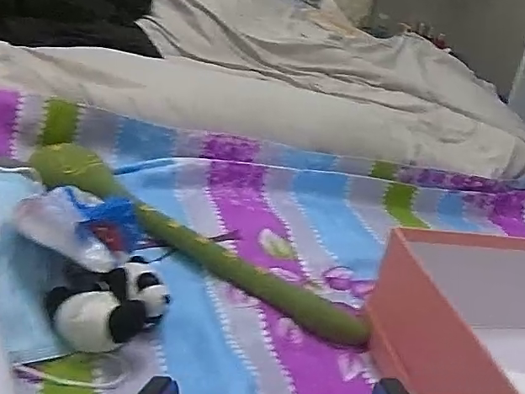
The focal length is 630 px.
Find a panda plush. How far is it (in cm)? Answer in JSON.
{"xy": [98, 311], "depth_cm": 51.0}
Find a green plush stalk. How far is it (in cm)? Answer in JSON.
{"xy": [65, 163], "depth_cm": 73.5}
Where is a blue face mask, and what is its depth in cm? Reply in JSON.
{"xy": [23, 269], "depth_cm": 53.3}
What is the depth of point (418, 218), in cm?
91.5
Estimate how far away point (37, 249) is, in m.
0.545
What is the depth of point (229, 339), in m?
0.590
